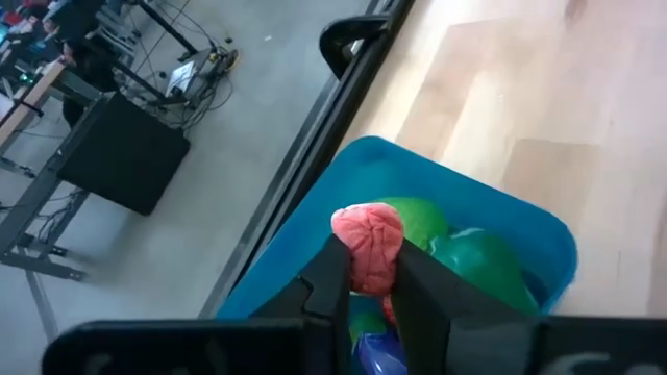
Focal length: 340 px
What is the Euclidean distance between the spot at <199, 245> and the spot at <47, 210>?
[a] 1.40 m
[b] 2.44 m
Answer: [a] 1.40 m
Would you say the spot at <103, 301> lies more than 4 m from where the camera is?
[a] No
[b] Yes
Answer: [a] No
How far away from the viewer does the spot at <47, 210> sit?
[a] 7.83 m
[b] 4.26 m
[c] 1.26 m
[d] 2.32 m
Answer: [d] 2.32 m
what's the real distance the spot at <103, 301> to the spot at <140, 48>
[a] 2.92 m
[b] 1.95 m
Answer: [a] 2.92 m
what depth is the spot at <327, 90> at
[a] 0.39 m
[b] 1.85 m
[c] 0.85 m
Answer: [b] 1.85 m
